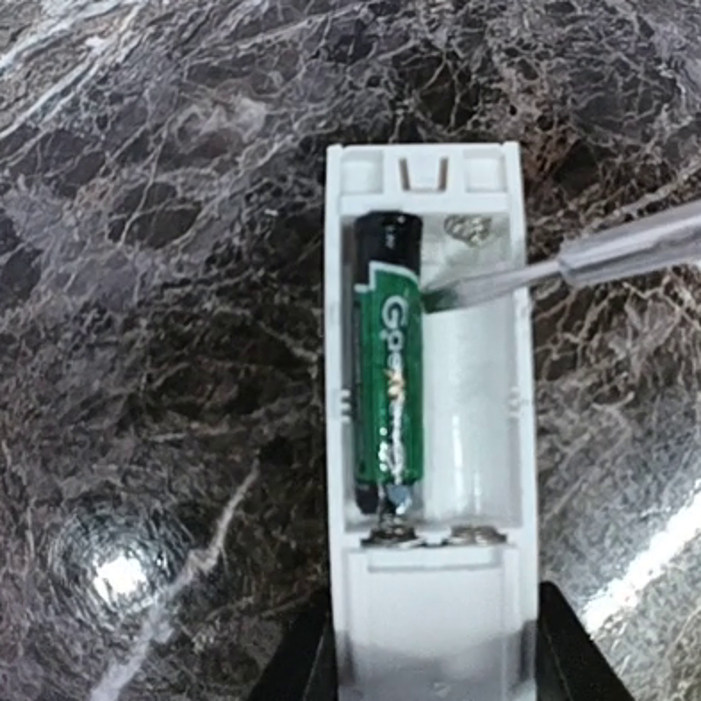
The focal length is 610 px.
Quick one: depth of the green battery?
Answer:
8.6 centimetres.
How long is the green battery at its longest point?
Answer:
around 4.2 centimetres
